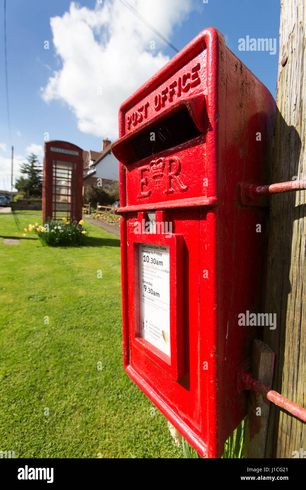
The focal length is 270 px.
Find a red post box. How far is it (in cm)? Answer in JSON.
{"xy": [194, 233], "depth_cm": 31.3}
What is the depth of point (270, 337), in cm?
34.8
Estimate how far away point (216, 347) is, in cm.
29.7
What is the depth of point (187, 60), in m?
0.33
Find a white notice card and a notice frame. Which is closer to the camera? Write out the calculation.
White notice card: at (154, 295), depth ~ 39.2 cm
Notice frame: at (175, 301), depth ~ 32.8 cm
Depths: 32.8 < 39.2
Closer: notice frame
